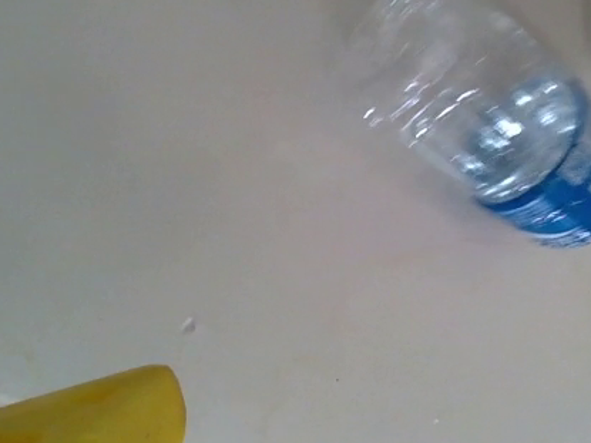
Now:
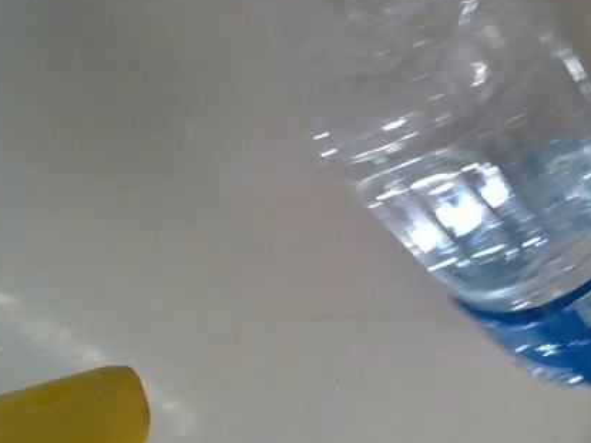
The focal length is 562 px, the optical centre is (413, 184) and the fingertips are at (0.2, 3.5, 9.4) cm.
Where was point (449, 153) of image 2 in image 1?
[449, 92]
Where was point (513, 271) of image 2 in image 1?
[513, 162]
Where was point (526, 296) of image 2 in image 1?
[526, 179]
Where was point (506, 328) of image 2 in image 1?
[521, 208]
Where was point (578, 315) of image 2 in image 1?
[565, 180]
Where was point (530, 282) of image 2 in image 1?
[526, 167]
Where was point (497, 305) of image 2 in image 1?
[509, 194]
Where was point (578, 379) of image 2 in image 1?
[587, 235]
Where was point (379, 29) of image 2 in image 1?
[380, 44]
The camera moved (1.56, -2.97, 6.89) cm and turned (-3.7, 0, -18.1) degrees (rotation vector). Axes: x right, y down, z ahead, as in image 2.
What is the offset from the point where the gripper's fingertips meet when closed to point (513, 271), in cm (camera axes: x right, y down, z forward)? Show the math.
In image 1: (513, 162)
Lens distortion: small
Corrected for the turn = (513, 162) rotated by (3.7, 0, 18.1) degrees = (521, 158)
Disparity in y = 158 − 271 = -113 px
Pixels from centre = 158 − 184 = -26 px
Depth = (focal length × move down − pixels from centre × move ahead) ÷ disparity = (562 × (-2.97) − (-26) × 6.89) ÷ (-113) = (-1669.14 − (-179.14)) ÷ (-113) = -1490 ÷ (-113) = 13.2 cm
Right of the camera = (x − centre x) × depth ÷ focal length = (513 − 413) × 13.2 ÷ 562 = 2.3 cm
Down from the camera = (y − centre y) × depth ÷ focal length = (271 − 184) × 13.2 ÷ 562 = 2.0 cm
From the fingertips = (right, down, depth) − fingertips = (2.3, 2.0, 13.2) − (0.2, 3.5, 9.4) = (2.1, -1.5, 3.8) cm
Between the fingers? no
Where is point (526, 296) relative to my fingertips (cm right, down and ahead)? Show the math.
In image 1: (526, 179)
Lens distortion: small
Corrected for the turn = (526, 179) rotated by (3.7, 0, 18.1) degrees = (528, 179)
Disparity in y = 179 − 296 = -117 px
Pixels from centre = 179 − 184 = -5 px
Depth = (focal length × move down − pixels from centre × move ahead) ÷ disparity = (562 × (-2.97) − (-5) × 6.89) ÷ (-117) = (-1669.14 − (-34.45)) ÷ (-117) = -1634.69 ÷ (-117) = 14.0 cm
Right of the camera = (x − centre x) × depth ÷ focal length = (526 − 413) × 14.0 ÷ 562 = 2.8 cm
Down from the camera = (y − centre y) × depth ÷ focal length = (296 − 184) × 14.0 ÷ 562 = 2.8 cm
From the fingertips = (right, down, depth) − fingertips = (2.8, 2.8, 14.0) − (0.2, 3.5, 9.4) = (2.6, -0.7, 4.6) cm
Between the fingers? no
